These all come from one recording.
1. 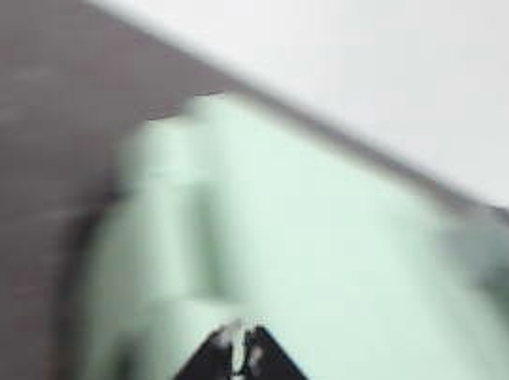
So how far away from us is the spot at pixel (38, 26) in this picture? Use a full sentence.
The spot at pixel (38, 26) sits 0.611 meters from the camera.
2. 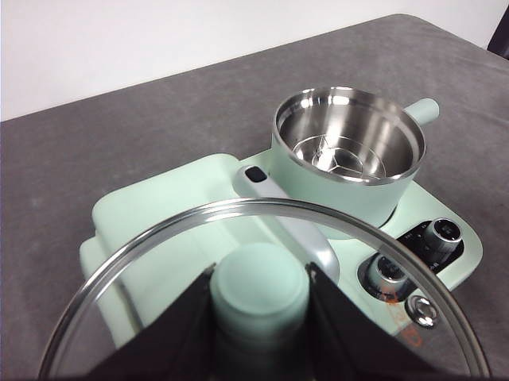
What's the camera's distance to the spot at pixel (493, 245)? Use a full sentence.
The spot at pixel (493, 245) appears at a camera distance of 0.463 meters.
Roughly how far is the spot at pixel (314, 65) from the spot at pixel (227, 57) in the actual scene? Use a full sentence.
Measured in 3D, the distance from the spot at pixel (314, 65) to the spot at pixel (227, 57) is 0.179 meters.
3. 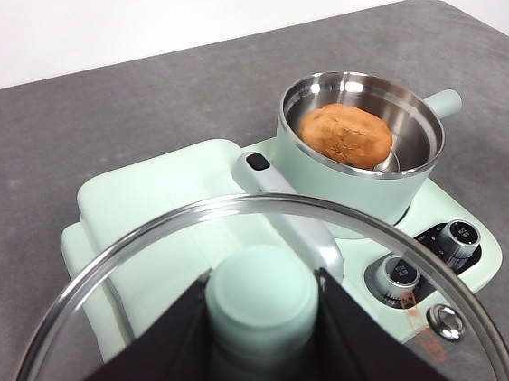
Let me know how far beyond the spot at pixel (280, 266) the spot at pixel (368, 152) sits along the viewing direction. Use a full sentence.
From the viewpoint, the spot at pixel (368, 152) is farther than the spot at pixel (280, 266) by approximately 0.277 meters.
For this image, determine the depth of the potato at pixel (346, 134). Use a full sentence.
By my estimate, the potato at pixel (346, 134) is 0.392 meters from the camera.
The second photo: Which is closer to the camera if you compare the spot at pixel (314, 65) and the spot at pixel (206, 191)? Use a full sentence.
Checking the spot at pixel (314, 65) against the spot at pixel (206, 191), the one with less depth is the spot at pixel (206, 191).
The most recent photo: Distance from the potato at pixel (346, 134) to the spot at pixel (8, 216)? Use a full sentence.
The estimated distance from the potato at pixel (346, 134) to the spot at pixel (8, 216) is 0.368 meters.
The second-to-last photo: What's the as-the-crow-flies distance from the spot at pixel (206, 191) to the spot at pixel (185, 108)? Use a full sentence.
The distance of the spot at pixel (206, 191) from the spot at pixel (185, 108) is about 0.287 meters.
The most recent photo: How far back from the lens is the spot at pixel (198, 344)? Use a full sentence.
The depth of the spot at pixel (198, 344) is 0.095 meters.
